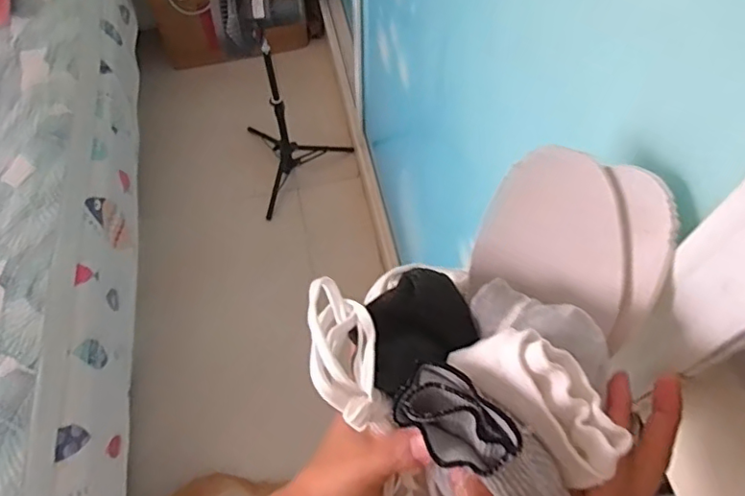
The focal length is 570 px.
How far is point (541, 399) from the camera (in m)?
0.261
